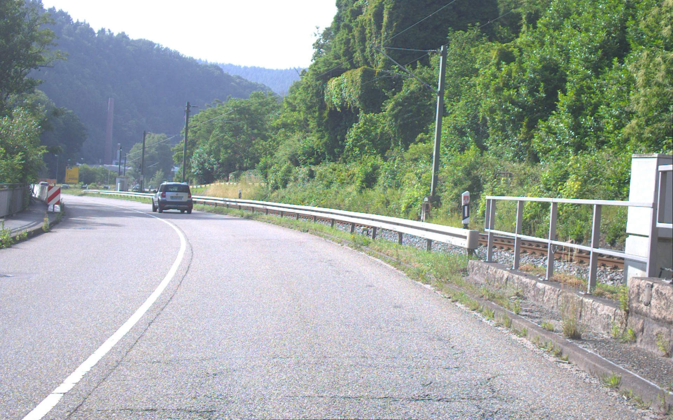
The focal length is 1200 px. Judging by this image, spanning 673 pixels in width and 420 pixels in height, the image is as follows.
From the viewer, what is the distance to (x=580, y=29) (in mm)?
48113

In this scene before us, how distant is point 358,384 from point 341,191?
205 ft

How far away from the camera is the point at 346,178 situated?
72418 mm

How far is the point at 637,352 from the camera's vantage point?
1084 centimetres

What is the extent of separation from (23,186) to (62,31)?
37401mm

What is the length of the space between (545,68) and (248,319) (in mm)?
35751

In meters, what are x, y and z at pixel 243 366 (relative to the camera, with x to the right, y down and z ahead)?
(-0.78, 1.37, 10.30)

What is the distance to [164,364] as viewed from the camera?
10.5m

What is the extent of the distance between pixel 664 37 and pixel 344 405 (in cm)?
3509

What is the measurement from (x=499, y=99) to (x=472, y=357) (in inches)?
1581

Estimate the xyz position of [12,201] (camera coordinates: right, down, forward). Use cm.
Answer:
(-1045, -13, 3906)

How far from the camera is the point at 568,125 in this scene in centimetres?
4428

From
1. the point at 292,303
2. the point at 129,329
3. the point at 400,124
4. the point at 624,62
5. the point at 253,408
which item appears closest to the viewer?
the point at 253,408

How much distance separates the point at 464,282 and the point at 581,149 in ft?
88.0

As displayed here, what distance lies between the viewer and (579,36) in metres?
48.0

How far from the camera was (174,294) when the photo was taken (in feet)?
56.0

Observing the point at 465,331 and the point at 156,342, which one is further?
the point at 465,331

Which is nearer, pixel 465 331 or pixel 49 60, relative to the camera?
pixel 465 331

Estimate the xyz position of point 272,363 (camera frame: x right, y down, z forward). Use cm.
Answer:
(-55, 137, 1055)

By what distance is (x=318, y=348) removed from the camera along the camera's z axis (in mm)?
11527

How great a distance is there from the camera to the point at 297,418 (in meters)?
8.06

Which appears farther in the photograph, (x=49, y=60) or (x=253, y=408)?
(x=49, y=60)

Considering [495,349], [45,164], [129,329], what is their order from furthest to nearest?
[45,164] → [129,329] → [495,349]
